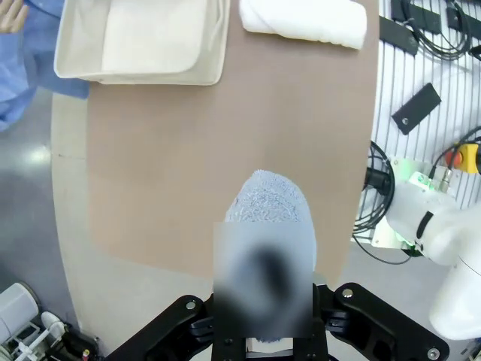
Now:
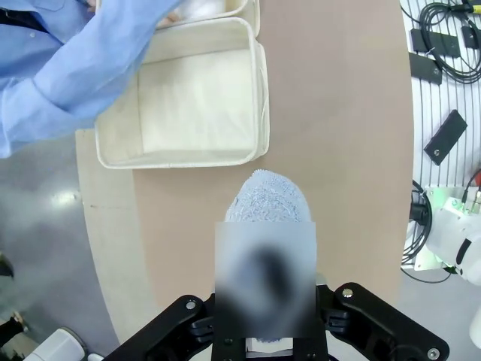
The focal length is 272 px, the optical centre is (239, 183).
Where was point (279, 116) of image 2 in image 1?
[236, 49]
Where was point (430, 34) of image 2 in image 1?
[410, 6]
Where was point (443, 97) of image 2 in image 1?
[418, 68]
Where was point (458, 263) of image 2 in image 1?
[418, 237]
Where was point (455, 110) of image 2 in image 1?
[430, 84]
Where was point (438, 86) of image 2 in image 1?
[413, 56]
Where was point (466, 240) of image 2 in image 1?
[428, 212]
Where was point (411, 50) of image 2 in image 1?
[387, 16]
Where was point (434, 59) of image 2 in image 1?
[411, 29]
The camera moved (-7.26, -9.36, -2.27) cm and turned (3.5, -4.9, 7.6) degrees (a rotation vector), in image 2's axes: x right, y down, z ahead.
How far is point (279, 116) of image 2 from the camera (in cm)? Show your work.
Same point in image 1: (236, 49)
Lens distortion: too large to triangulate
Estimated depth ≈ 50.2 cm
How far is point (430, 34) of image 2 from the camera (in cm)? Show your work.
Same point in image 1: (410, 6)
Lens distortion: too large to triangulate
Estimated depth ≈ 50.0 cm
